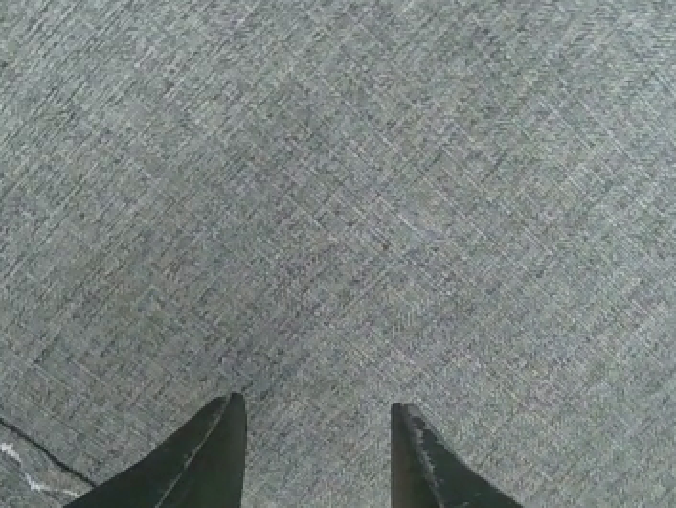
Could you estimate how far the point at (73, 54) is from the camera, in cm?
17 cm from the camera.
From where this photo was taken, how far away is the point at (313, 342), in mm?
Estimated at 192 mm.
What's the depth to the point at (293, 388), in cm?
The depth is 19 cm.
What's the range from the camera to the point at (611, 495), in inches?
Maybe 9 in.
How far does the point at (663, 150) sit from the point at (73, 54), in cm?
Close to 15 cm.
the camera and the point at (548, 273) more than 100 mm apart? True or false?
True.
